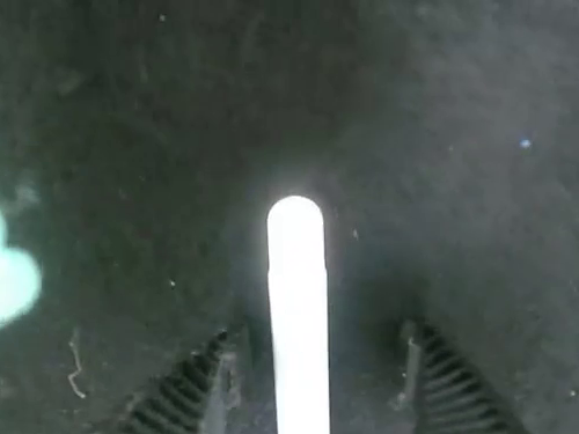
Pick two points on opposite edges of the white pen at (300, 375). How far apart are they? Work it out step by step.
True size ≈ 1.3 cm
Opposite edges: (274, 377), (327, 374)
Apparent size = √((327 − 274)² + (377 − 374)²) = 53 px
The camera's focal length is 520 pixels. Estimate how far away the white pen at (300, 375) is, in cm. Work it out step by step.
Depth = focal length × true size / apparent size = 520 × 1.3 / 53 = 12.8 cm
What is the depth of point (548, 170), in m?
0.111
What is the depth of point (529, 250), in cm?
11.7
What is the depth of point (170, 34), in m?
0.103
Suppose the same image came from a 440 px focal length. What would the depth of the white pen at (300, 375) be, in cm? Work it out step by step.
Depth = focal length × true size / apparent size = 440 × 1.3 / 53 = 10.8 cm
